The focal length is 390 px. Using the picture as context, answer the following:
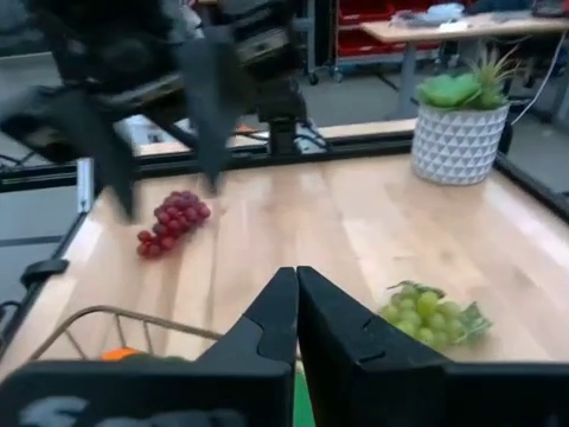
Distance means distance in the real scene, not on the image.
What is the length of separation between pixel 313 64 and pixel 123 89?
4194 millimetres

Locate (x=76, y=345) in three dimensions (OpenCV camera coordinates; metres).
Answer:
(-0.224, 0.142, 0.392)

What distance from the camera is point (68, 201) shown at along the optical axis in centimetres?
235.7

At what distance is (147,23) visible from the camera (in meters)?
0.20

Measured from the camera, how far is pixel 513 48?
283.9 cm

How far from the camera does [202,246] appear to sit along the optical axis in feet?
1.80

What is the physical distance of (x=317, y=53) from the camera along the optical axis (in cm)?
402.8

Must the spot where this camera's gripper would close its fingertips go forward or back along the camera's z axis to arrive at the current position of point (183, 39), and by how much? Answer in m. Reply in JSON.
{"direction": "forward", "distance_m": 0.094}

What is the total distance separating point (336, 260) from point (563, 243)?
0.30m

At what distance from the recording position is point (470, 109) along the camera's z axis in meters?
0.61

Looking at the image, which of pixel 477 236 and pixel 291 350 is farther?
pixel 477 236

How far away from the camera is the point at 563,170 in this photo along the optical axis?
2.40 m

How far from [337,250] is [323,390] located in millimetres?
457

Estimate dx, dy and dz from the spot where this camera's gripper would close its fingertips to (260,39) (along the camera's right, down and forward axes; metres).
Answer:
(-0.016, -0.114, 0.098)

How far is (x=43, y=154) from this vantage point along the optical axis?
0.23 m

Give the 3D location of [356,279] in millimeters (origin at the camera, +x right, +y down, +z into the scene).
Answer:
(87, 81, 481)

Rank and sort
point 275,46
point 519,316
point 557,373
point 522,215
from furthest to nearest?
point 522,215 → point 519,316 → point 275,46 → point 557,373

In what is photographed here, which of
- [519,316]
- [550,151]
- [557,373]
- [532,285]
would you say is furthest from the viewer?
[550,151]

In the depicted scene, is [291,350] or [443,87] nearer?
[291,350]

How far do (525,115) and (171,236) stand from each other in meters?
3.43

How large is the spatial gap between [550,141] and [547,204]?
8.616ft

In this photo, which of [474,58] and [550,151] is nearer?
[550,151]

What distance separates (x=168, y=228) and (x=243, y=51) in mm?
371

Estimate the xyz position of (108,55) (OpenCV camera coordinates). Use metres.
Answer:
(-0.095, -0.086, 0.200)

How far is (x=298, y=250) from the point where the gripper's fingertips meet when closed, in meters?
0.42

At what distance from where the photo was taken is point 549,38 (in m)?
2.77

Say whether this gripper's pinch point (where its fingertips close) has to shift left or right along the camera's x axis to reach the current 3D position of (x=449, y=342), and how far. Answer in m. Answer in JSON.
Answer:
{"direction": "right", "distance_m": 0.157}
